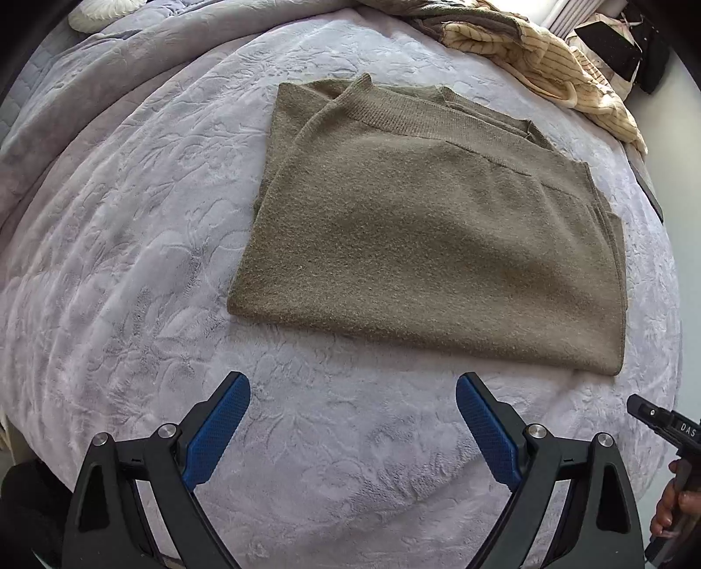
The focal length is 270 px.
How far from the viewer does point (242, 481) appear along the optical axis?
0.150 m

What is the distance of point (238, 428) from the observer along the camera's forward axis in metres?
0.162

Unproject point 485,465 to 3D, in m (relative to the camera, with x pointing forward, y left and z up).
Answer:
(0.165, -0.105, -0.131)

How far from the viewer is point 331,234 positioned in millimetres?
197

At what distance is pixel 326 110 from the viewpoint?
0.707ft

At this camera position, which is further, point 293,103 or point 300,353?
point 293,103

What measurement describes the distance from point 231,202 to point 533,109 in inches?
16.87

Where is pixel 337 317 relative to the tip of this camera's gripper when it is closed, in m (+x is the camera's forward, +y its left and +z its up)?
(0.049, 0.010, 0.022)

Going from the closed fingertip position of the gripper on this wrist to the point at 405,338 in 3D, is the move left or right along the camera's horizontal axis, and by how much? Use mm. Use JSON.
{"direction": "right", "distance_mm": 37}

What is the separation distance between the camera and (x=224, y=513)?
0.140 meters

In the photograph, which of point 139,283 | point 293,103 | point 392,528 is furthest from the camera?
point 293,103

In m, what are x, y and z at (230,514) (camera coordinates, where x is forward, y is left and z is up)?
(0.140, 0.092, -0.163)

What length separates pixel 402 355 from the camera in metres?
0.181

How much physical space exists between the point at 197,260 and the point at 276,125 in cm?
14.4

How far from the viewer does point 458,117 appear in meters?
0.237

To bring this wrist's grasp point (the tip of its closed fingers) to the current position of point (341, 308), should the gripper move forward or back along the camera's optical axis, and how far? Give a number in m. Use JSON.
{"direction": "forward", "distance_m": 0.052}

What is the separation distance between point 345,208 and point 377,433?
16.9 centimetres

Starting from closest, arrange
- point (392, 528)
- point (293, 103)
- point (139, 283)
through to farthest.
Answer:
1. point (392, 528)
2. point (139, 283)
3. point (293, 103)

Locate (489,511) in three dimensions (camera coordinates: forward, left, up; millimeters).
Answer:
(152, -115, -178)

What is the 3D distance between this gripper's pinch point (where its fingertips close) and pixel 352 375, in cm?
5.4

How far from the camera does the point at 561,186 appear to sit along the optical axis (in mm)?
239

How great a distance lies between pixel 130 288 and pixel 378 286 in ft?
0.681

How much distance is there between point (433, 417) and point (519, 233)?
0.590 feet

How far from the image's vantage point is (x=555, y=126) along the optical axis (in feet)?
0.863

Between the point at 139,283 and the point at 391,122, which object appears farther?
the point at 391,122

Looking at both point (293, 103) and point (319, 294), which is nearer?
point (319, 294)

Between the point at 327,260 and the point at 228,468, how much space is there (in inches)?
6.74
